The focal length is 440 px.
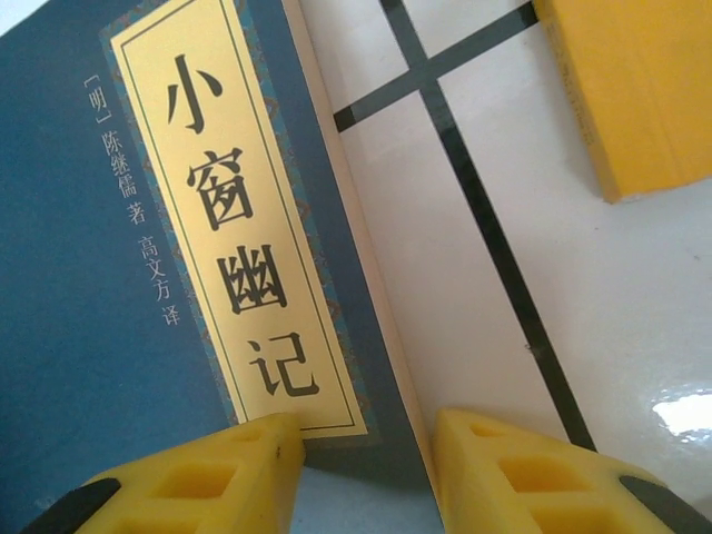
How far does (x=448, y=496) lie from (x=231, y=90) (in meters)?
0.086

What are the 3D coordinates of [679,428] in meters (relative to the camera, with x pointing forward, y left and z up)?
(0.079, -0.058, -0.028)

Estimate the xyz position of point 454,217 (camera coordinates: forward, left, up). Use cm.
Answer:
(8.5, -1.9, 1.1)

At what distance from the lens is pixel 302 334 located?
0.285 feet

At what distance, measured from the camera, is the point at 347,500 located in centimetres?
9.0

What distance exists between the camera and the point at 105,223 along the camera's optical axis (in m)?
0.097

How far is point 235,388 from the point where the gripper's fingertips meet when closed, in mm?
29

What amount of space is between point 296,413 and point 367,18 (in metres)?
0.080

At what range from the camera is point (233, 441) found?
0.076 metres

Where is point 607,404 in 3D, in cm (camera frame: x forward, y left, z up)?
(8.2, -4.7, -2.5)

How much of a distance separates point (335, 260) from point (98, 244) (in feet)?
0.188

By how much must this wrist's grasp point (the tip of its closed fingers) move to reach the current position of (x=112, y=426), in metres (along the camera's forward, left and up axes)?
(0.014, 0.062, -0.004)

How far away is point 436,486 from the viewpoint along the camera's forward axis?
0.286 ft

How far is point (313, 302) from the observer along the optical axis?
85 mm

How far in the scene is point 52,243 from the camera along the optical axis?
0.104 m

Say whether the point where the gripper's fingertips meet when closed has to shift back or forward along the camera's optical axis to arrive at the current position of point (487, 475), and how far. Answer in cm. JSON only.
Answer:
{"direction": "back", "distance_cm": 3.0}

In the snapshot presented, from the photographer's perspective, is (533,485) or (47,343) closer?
(533,485)

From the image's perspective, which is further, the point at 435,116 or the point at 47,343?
the point at 47,343

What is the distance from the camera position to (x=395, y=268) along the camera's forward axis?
0.090 metres

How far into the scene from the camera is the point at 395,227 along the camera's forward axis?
3.51 inches

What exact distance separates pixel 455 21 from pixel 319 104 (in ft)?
0.095

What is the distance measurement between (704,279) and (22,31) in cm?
14.6

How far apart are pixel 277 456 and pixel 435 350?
0.121 ft

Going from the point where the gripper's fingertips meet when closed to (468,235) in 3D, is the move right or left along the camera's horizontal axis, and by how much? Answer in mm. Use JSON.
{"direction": "right", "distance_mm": 20}
